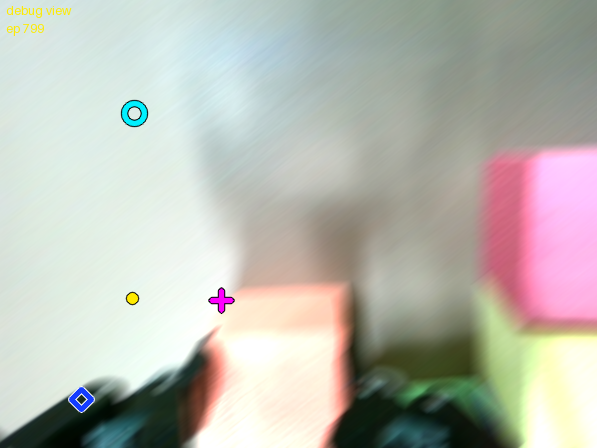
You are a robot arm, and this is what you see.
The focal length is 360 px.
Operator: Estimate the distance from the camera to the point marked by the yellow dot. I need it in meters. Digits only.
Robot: 0.203
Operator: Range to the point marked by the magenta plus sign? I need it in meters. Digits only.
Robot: 0.198
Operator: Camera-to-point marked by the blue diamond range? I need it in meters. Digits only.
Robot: 0.104
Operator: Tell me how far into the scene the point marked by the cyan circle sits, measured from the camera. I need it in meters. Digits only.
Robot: 0.182
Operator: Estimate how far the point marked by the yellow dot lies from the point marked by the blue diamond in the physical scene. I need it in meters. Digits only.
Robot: 0.104
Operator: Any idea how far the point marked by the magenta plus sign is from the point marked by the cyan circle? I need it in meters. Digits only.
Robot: 0.107
